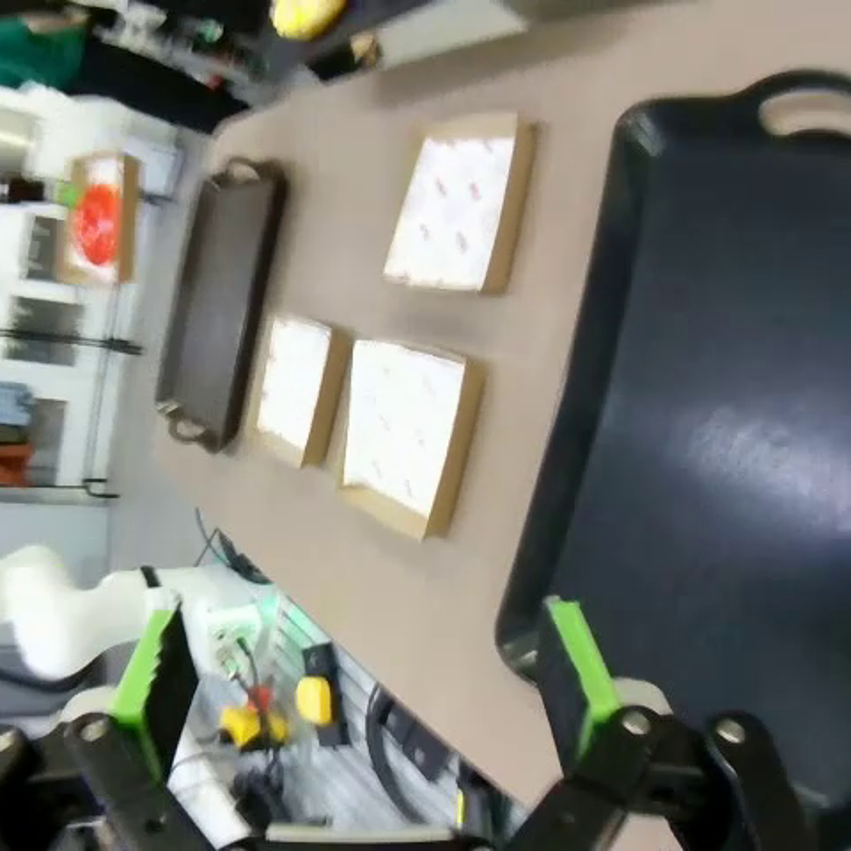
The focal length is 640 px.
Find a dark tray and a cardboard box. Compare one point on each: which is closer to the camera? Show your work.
Dark tray: pixel (215, 318), depth ≈ 87.7 cm
Cardboard box: pixel (309, 353), depth ≈ 65.6 cm
Comparison: 65.6 < 87.7
Closer: cardboard box
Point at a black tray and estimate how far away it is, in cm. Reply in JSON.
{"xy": [724, 506], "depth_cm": 32.1}
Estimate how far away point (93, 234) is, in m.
0.61
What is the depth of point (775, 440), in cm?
29.8
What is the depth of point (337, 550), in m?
0.62
